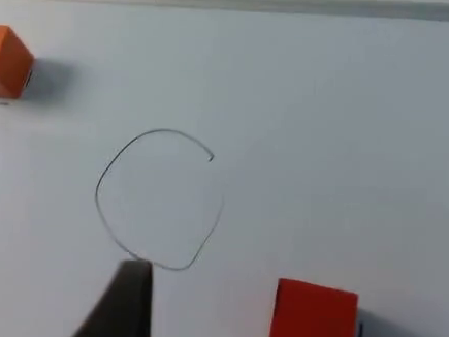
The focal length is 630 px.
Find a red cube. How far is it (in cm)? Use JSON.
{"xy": [313, 327], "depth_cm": 38.7}
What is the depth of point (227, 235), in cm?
48.3
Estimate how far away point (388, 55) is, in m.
0.52
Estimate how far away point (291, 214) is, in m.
0.48
